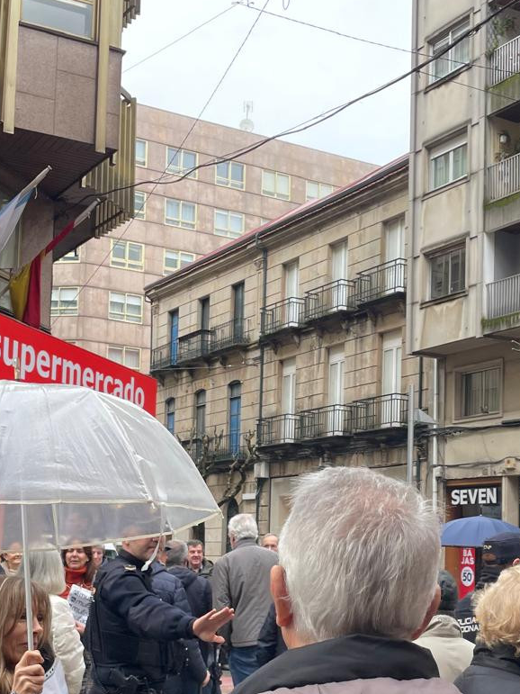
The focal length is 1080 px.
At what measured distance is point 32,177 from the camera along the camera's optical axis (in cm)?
1496

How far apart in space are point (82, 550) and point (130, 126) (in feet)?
25.0

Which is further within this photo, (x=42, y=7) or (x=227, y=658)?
(x=42, y=7)

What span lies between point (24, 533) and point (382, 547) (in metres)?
1.89

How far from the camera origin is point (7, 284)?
14.7 m

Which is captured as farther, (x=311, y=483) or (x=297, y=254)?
(x=297, y=254)

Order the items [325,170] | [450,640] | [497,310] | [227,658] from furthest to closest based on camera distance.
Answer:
1. [325,170]
2. [497,310]
3. [227,658]
4. [450,640]

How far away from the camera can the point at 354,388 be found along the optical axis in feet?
107

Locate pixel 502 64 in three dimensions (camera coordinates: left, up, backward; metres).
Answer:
(-5.86, 6.76, -26.57)

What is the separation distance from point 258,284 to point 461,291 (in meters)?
12.6

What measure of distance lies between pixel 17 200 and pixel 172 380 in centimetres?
3088

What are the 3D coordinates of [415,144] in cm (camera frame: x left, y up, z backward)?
(-413, 532, -2914)

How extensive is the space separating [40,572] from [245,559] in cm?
511

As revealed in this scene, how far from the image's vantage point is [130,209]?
1686cm

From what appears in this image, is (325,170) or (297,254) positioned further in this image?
(325,170)

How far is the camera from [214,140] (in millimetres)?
63258

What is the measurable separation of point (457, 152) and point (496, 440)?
24.6ft

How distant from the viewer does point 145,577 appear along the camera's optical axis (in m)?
5.50

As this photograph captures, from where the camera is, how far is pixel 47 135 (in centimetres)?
1381

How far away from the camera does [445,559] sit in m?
24.0

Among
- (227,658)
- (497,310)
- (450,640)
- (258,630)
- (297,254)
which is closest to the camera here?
(450,640)

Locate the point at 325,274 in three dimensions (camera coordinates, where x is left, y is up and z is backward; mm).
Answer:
(-2103, 2296, -34898)

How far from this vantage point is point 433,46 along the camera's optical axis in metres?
29.3
